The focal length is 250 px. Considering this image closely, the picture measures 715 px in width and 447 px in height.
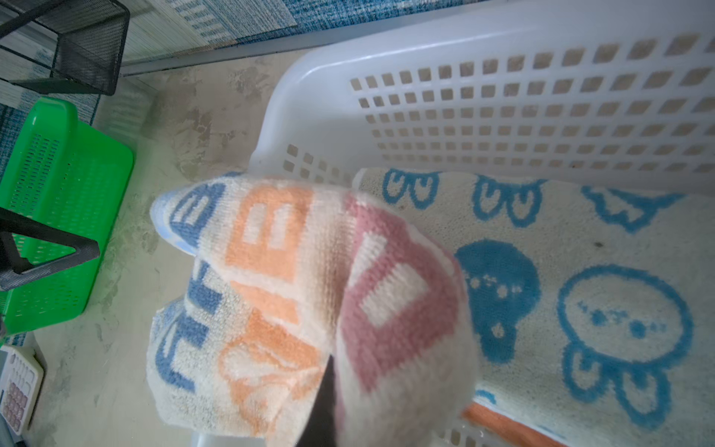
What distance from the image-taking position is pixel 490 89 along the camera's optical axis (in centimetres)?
13.6

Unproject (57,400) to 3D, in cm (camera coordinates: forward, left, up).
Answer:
(45.0, 53.2, -30.3)

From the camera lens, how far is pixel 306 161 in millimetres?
186

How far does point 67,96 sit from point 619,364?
101.1 cm

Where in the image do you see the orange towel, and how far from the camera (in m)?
(499,424), 0.152 m

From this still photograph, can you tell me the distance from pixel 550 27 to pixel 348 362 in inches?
5.62

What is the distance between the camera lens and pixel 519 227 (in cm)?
15.3

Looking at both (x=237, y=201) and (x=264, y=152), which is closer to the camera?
(x=237, y=201)

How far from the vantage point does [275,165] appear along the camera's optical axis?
0.560ft

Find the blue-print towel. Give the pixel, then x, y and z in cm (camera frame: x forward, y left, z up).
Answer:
(580, 289), at (13.5, -12.2, -3.5)

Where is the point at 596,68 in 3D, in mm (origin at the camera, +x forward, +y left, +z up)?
(110, -107, 63)

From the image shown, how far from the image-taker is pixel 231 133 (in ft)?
1.159

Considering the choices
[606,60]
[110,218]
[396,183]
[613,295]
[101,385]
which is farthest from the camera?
[110,218]

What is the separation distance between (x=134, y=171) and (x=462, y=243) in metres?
0.566

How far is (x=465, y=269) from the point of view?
16.3 centimetres

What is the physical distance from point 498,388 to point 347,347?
0.125 metres

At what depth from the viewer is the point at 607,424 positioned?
0.393 feet

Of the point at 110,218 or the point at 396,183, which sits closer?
the point at 396,183

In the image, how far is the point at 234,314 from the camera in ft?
0.401
